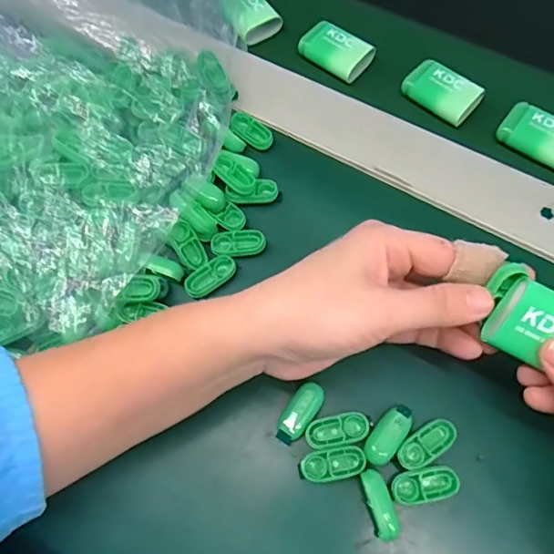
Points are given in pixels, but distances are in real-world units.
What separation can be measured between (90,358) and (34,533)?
0.328ft

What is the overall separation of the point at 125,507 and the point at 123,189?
181 mm

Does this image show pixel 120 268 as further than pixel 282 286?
Yes

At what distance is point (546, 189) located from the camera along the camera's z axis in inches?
13.11

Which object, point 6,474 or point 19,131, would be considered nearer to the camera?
point 6,474

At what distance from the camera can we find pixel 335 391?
297 mm

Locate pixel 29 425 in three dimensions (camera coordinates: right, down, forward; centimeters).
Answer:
(-10.8, 6.5, 22.4)

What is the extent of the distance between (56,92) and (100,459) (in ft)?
0.769

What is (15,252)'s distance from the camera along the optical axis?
0.291 meters

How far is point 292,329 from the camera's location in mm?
223

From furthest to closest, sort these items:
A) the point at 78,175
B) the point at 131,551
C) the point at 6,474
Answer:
the point at 78,175 → the point at 131,551 → the point at 6,474

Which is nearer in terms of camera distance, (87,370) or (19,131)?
(87,370)

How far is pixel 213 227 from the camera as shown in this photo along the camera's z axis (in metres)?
0.322

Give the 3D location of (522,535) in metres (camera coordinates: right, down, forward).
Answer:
(0.126, 0.132, 0.262)

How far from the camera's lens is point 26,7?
0.333m

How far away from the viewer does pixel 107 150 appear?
1.046 feet

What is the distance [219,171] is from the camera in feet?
1.084

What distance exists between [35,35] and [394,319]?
30.2cm

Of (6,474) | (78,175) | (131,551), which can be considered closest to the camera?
(6,474)

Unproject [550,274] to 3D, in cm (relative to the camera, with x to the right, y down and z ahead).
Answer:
(16.2, -0.1, 30.2)

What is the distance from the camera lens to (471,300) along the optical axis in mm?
229

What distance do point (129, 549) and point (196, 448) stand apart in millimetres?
61

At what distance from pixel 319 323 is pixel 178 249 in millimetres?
126
